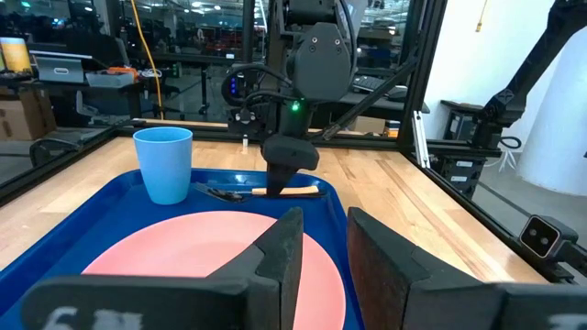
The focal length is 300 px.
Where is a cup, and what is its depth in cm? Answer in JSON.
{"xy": [166, 147], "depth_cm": 40.6}
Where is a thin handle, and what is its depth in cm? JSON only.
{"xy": [310, 189], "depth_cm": 51.0}
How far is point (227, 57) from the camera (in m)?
3.276
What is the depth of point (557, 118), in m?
2.871
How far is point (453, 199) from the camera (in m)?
0.579
